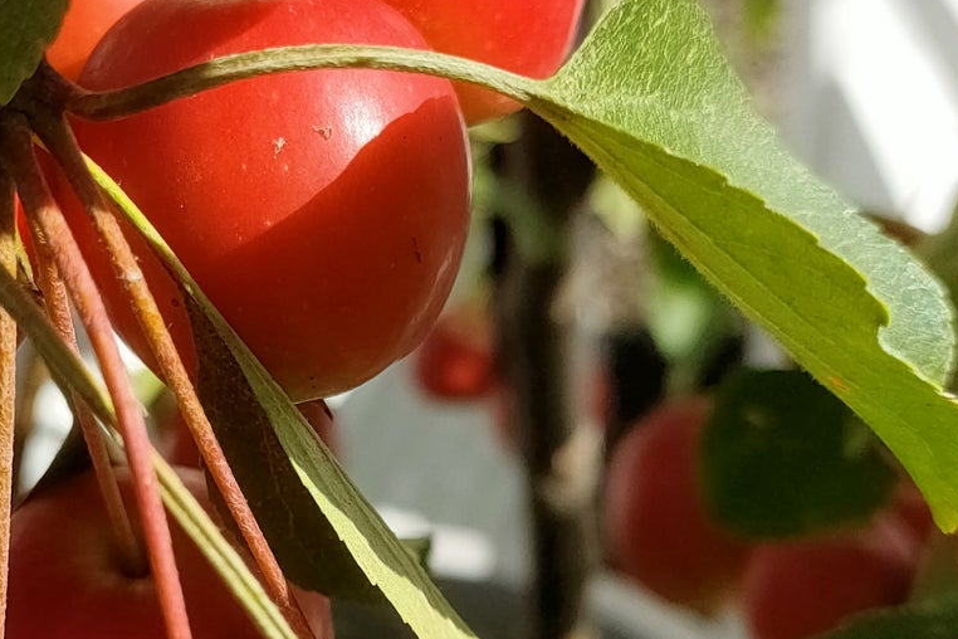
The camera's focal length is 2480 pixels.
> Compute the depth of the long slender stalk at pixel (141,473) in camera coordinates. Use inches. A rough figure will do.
approx. 6 inches
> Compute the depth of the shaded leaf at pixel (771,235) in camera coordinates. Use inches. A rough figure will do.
approx. 6 inches
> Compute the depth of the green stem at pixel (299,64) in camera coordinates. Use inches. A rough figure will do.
approx. 6 inches
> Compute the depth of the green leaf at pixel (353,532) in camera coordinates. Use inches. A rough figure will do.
approx. 6 inches
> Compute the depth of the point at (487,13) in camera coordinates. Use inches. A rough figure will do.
approx. 7 inches
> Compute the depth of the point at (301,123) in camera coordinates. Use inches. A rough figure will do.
approx. 6 inches
